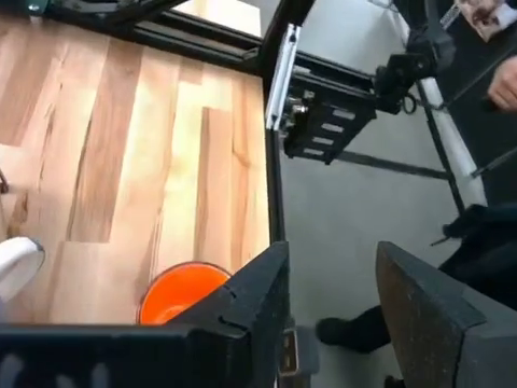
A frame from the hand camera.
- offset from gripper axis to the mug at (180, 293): left: 11.6 cm, then down: 12.0 cm
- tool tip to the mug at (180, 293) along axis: 15.0 cm
